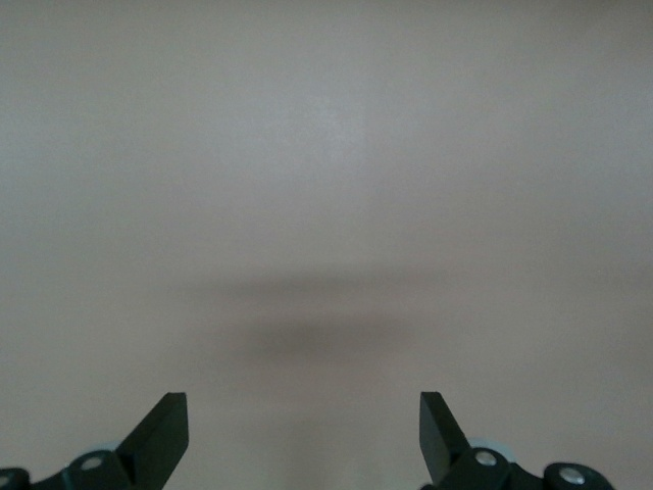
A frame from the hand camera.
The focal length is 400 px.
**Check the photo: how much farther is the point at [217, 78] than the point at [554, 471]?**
approximately 42.8 centimetres

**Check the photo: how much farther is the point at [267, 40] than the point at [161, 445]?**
approximately 39.2 centimetres

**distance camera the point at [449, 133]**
approximately 53.7 centimetres

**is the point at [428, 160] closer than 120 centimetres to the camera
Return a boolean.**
true

